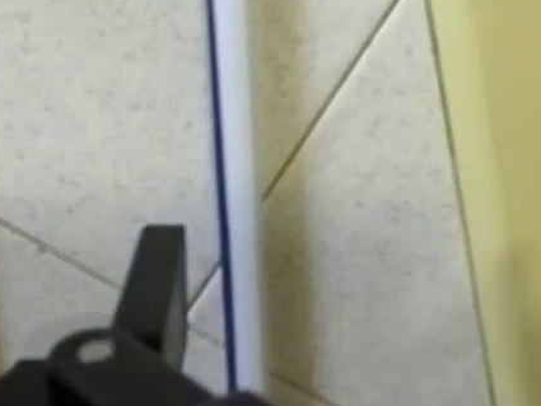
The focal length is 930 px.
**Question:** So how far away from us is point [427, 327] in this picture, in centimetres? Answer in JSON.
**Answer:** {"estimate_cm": 25}

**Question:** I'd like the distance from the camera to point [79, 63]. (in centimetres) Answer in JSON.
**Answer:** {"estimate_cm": 22}

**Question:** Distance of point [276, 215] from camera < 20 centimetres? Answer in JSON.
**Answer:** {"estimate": false}

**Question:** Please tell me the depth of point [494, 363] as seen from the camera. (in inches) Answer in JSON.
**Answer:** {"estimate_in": 10}

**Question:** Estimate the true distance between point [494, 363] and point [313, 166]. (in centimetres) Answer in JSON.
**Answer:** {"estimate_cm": 7}

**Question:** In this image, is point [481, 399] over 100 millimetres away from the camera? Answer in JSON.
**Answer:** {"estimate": true}

